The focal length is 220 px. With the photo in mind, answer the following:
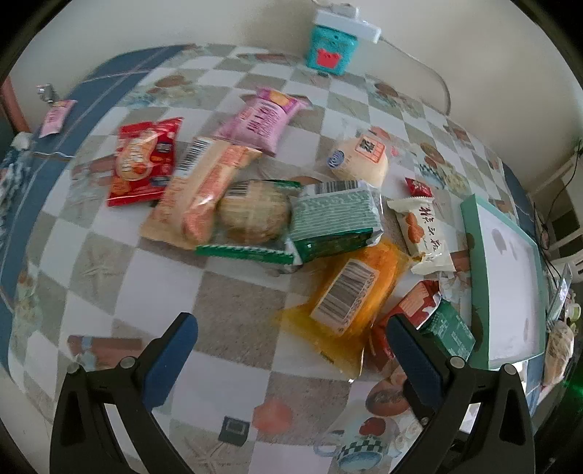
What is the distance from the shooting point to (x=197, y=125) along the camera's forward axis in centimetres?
21.1

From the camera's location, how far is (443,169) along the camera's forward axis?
27.1cm

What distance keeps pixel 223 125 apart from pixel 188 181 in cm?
8.2

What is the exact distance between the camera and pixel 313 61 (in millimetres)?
292

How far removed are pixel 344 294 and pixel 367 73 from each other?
0.466 metres

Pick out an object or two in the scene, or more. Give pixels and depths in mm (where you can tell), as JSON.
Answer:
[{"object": "orange pack", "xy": [350, 299], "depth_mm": 136}, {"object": "teal tray", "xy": [507, 277]}, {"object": "red pack", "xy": [146, 160], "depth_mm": 154}, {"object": "green pack", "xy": [335, 222], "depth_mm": 146}, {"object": "long orange-wrapped bar", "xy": [204, 190], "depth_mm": 147}, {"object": "round biscuit pack", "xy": [255, 212], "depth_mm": 159}]

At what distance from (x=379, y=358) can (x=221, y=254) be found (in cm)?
13.4

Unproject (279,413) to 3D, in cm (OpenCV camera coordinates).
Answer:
(-0.8, 12.2, 13.5)

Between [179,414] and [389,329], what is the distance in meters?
0.158

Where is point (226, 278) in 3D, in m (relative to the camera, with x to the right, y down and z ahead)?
(-0.048, 0.021, 0.164)

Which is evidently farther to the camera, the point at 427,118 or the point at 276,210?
the point at 427,118

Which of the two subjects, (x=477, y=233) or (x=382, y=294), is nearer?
(x=382, y=294)

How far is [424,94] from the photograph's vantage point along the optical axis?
1.116 feet

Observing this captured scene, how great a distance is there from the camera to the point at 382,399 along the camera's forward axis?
15.0 cm

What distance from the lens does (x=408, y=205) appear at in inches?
8.01

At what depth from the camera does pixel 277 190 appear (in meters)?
0.173

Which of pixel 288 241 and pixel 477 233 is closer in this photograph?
pixel 288 241

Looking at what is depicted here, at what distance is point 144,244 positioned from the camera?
15.9cm
